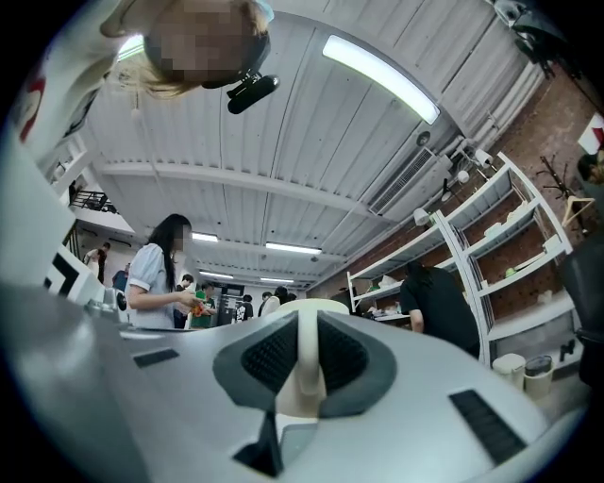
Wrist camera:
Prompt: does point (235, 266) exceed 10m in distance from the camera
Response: No

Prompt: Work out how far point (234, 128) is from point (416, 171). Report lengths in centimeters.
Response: Approximately 253.1cm

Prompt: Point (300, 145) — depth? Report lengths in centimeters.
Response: Approximately 170.4cm

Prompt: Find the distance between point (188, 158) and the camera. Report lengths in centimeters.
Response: Approximately 165.6cm

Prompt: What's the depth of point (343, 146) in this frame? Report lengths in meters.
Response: Approximately 1.711m

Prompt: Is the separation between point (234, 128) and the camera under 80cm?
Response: No

